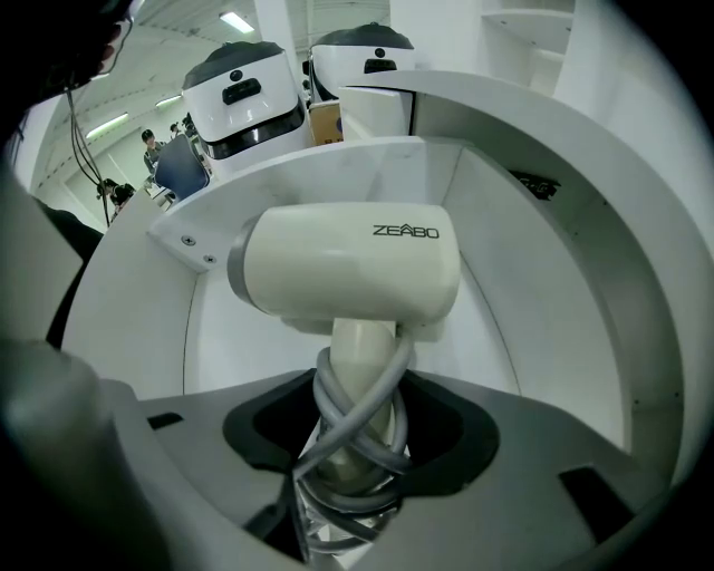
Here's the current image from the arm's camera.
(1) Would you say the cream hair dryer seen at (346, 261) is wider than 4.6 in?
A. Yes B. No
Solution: B. No
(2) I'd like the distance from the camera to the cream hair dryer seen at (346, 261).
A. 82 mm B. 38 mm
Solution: A. 82 mm
